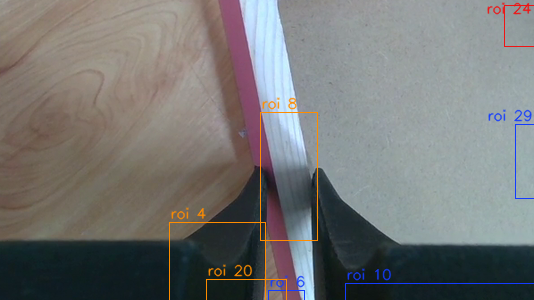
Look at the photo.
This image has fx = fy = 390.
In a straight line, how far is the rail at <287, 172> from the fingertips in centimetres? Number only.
0.5
